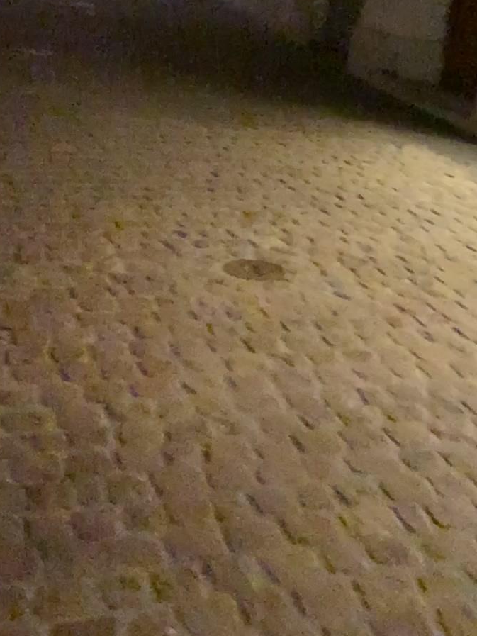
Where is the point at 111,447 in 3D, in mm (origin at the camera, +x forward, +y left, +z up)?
(2469, 269, -273)

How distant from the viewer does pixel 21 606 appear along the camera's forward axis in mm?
1973

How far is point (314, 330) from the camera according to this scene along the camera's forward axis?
315 cm

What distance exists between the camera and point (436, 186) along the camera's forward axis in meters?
4.69

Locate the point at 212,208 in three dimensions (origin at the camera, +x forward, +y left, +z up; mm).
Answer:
(4127, 93, 402)

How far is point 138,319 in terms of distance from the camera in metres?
3.11

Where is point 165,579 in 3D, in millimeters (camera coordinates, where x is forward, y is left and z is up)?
(2057, 128, -461)

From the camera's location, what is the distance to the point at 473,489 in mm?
2405

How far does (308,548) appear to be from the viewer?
7.12 ft

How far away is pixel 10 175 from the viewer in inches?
168

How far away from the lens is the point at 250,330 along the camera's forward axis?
10.2 feet

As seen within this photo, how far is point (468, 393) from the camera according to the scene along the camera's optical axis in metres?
2.84
